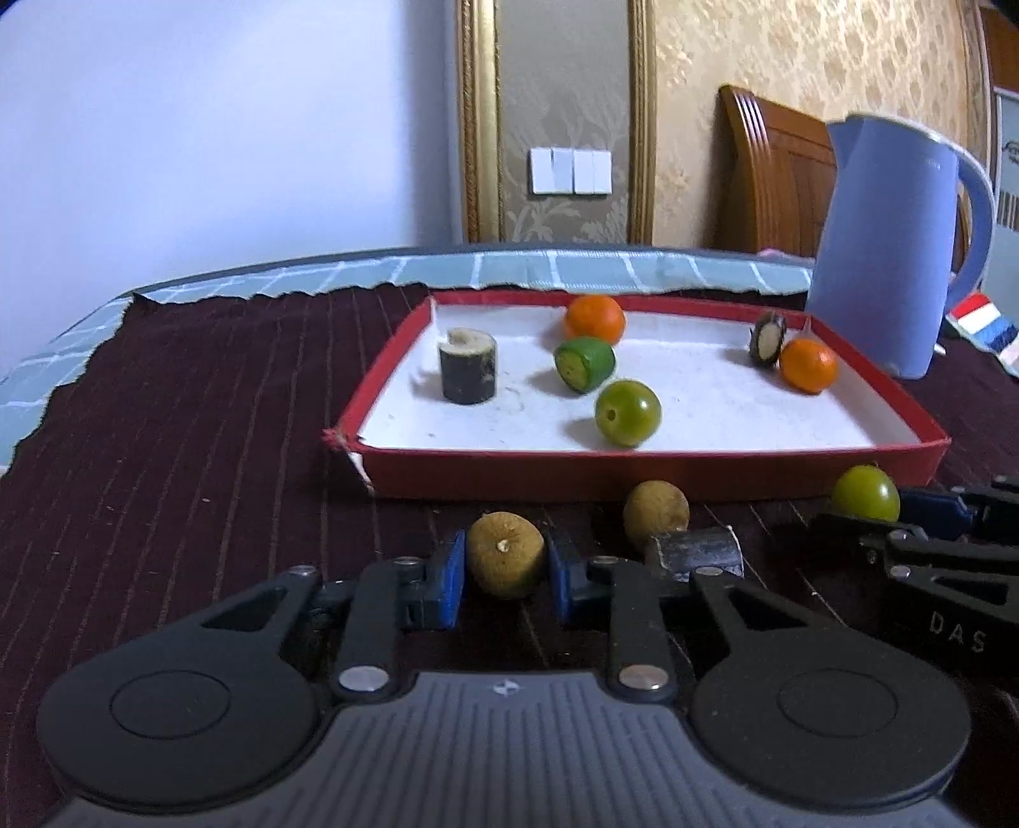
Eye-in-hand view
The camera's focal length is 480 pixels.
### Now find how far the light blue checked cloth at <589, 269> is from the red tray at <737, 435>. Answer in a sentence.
Taking depth into account, the red tray at <737, 435> and the light blue checked cloth at <589, 269> are 33.8 centimetres apart.

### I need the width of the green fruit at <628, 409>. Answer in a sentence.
From the image, the width of the green fruit at <628, 409> is estimated at 3.3 centimetres.

